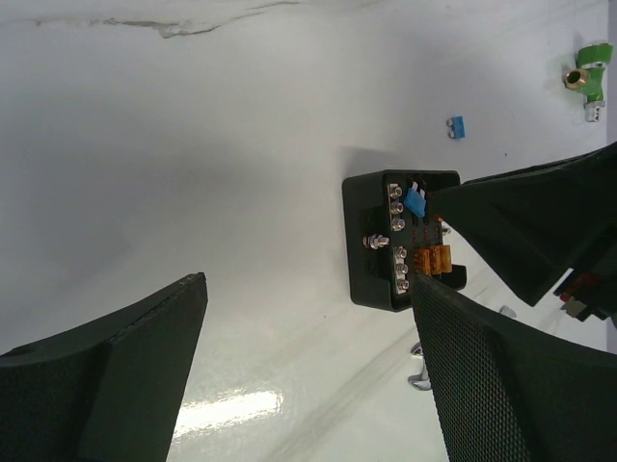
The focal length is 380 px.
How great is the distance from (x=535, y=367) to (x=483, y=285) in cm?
31.5

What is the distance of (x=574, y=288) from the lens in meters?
0.172

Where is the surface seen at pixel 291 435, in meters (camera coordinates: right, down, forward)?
(-0.010, 0.117, 0.215)

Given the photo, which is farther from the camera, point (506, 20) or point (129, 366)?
point (506, 20)

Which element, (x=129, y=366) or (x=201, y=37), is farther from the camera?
(x=201, y=37)

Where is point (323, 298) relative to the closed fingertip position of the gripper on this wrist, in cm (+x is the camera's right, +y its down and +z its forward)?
(1.5, 2.3, 8.2)

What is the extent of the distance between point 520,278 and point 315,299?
111 mm

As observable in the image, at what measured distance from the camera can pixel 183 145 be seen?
179 millimetres

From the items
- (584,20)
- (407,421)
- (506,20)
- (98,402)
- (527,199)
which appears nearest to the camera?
(98,402)

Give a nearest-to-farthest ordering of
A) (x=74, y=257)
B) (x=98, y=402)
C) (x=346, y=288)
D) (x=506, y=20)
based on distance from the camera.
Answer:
1. (x=98, y=402)
2. (x=74, y=257)
3. (x=346, y=288)
4. (x=506, y=20)

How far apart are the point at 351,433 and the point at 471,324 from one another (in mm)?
187

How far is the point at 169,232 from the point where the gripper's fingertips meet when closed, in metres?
0.066

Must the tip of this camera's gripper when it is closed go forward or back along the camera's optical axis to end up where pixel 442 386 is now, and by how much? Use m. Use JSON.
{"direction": "back", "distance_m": 0.036}

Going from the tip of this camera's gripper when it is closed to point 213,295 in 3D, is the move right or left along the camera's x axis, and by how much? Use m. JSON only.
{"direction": "left", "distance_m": 0.041}

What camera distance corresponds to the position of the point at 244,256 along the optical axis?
19.9 cm

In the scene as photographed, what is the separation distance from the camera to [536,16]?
1.467 ft

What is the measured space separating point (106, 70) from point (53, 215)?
6.5 centimetres

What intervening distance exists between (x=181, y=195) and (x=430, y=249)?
162mm

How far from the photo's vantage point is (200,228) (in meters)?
0.184

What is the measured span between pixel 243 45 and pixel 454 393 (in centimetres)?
19.0

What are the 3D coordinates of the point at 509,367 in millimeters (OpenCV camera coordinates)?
(40, 27, 75)

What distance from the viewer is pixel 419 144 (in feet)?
0.972

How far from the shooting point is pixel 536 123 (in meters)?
0.440

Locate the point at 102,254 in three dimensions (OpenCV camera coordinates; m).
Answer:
(-0.086, 0.009, 0.157)

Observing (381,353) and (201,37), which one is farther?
(381,353)

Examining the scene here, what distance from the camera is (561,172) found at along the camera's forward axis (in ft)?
0.539

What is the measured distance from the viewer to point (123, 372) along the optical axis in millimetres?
86
